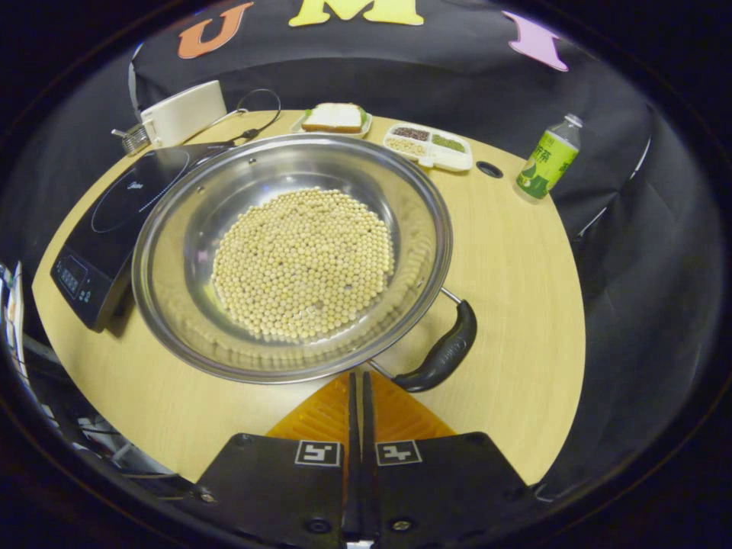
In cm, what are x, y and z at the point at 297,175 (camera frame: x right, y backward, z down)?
(-7.6, -25.2, -12.8)

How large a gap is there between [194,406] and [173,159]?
0.394 meters

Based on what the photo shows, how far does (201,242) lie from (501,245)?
1.155 feet

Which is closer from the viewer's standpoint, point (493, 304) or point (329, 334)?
point (329, 334)

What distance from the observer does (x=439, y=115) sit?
0.511 meters

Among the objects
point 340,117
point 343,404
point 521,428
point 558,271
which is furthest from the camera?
point 340,117

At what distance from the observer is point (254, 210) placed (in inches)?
9.49

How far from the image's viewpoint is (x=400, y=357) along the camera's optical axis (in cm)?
20.1

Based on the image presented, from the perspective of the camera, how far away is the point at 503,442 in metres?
0.154

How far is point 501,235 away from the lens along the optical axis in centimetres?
29.3

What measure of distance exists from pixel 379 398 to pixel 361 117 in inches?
20.33

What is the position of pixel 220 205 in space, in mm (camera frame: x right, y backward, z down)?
(-157, -225, -87)

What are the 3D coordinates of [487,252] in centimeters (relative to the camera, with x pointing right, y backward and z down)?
(14.9, -27.3, -3.1)

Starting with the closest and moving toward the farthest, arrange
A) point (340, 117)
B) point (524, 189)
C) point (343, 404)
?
point (343, 404), point (524, 189), point (340, 117)

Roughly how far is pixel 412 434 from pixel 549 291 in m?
0.282

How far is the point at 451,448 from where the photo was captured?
0.059m

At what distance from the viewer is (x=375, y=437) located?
0.076m

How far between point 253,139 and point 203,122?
0.227m

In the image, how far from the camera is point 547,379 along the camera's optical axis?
0.191 meters

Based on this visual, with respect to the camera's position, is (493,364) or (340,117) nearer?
(493,364)

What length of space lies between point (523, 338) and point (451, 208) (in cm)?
20.8

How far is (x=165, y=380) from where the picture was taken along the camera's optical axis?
0.158 m

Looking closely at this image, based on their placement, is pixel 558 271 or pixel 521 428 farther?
pixel 558 271
